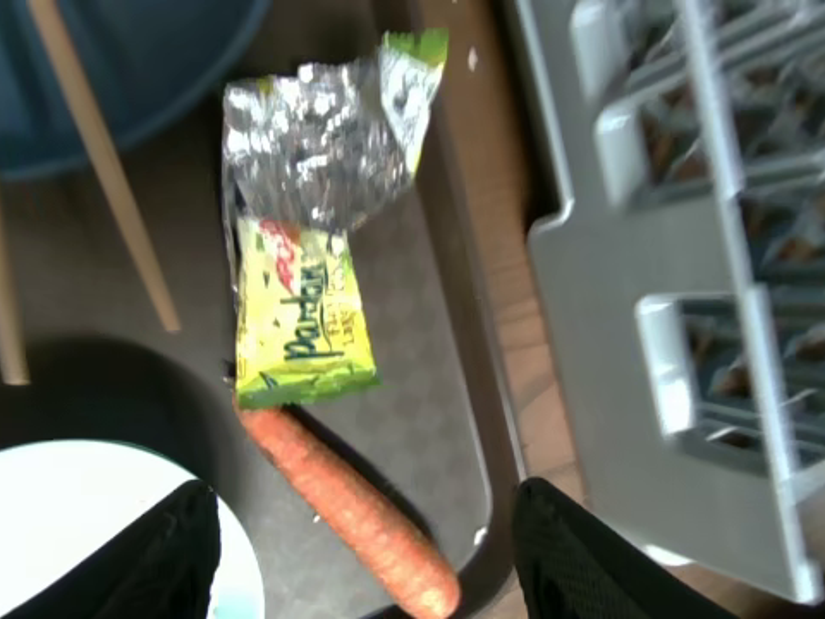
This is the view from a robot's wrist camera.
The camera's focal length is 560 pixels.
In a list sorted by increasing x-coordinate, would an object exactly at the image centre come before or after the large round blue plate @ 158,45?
After.

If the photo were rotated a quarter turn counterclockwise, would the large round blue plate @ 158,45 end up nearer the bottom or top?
Bottom.

